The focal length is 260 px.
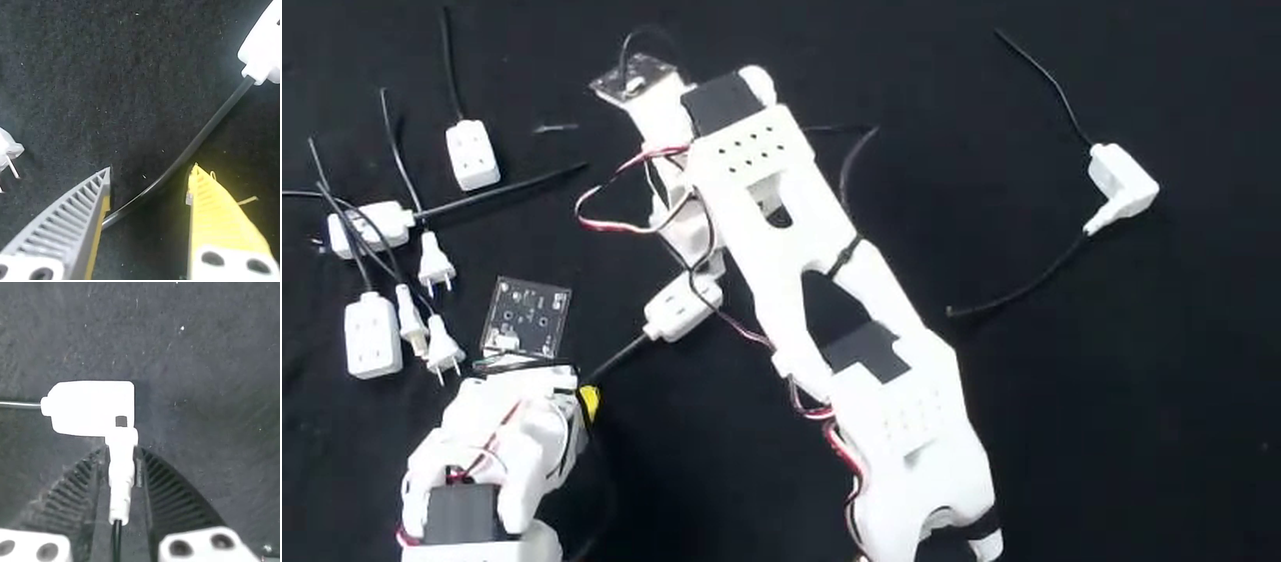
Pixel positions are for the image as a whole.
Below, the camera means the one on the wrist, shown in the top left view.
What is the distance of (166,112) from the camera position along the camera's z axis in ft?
0.469

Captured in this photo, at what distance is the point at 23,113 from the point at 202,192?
0.355 ft

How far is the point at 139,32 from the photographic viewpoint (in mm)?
152

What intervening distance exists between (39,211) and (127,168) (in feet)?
0.172

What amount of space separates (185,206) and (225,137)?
40mm

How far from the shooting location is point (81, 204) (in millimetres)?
92

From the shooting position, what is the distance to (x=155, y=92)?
145 millimetres

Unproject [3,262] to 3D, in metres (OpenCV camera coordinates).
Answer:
(-0.032, 0.029, 0.064)

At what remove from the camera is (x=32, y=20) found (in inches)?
6.36

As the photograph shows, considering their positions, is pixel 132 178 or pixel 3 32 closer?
pixel 132 178

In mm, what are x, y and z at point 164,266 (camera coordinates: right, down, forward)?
(12, 62, 131)

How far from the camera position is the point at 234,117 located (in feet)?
0.453

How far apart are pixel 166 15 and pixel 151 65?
0.031m

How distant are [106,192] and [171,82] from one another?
73 mm

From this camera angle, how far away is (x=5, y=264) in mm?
63

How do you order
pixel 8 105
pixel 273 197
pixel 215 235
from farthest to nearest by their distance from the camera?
pixel 8 105 → pixel 273 197 → pixel 215 235

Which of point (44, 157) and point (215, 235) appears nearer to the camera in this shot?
point (215, 235)

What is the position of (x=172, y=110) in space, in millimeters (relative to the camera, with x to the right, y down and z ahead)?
(18, -16, 143)

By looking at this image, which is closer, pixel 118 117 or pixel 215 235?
pixel 215 235

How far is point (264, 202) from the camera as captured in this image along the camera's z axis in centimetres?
13.0

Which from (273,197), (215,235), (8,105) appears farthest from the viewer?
(8,105)

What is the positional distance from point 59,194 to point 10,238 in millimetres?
34

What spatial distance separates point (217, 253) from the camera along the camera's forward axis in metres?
0.079
